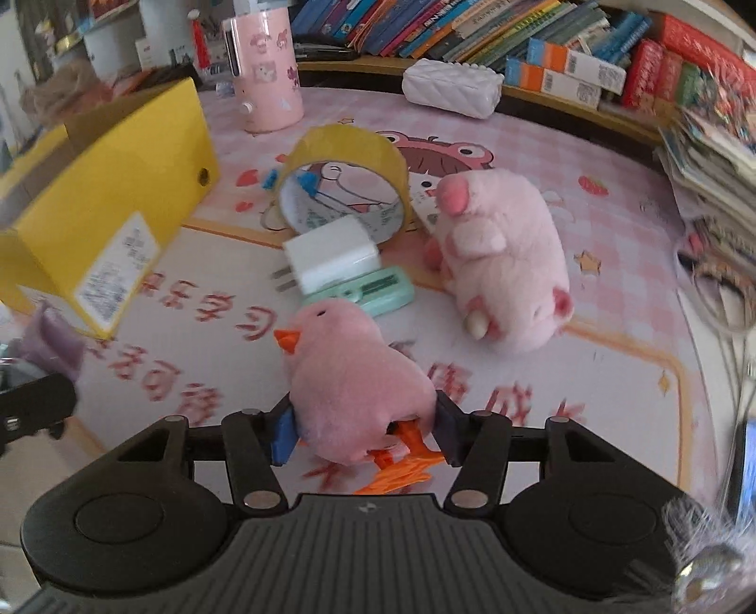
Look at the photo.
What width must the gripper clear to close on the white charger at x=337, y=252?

5.2 centimeters

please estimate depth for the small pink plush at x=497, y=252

17.0 centimeters

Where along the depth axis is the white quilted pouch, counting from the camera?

35.8 centimeters

